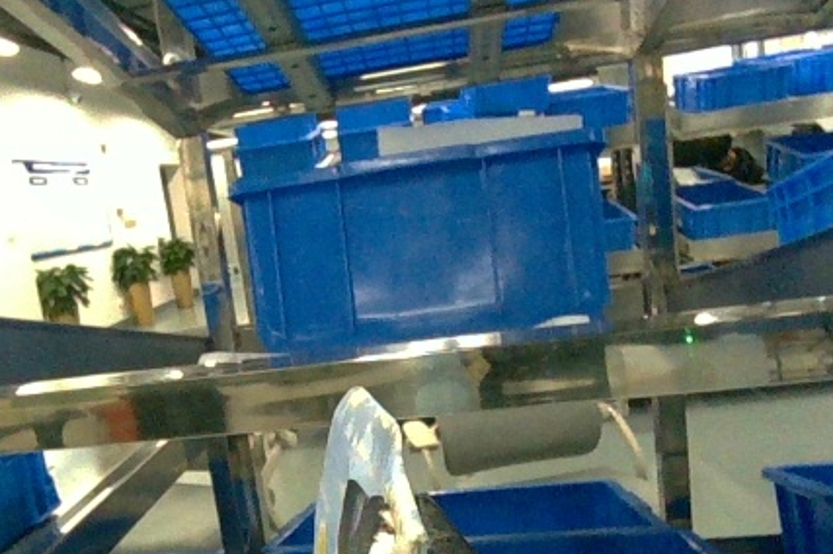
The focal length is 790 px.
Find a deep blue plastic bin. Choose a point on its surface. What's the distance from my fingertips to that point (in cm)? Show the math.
Where the fingertips would meet: pixel (398, 526), depth: about 10.0 cm
Deep blue plastic bin: pixel (414, 244), depth: about 74.1 cm
Ahead = object depth - fingertip depth = 74.1 - 10.0 = 64.1 cm
Right of the fingertips: about 7.0 cm
Down from the fingertips: about -12.1 cm
Straight-line distance = sqrt(ahead^2 + right^2 + down^2) = sqrt(64.1^2 + 7.0^2 + (-12.1)^2) = 65.6 cm
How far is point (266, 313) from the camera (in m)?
0.777
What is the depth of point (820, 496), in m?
0.965
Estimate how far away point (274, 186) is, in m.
0.758
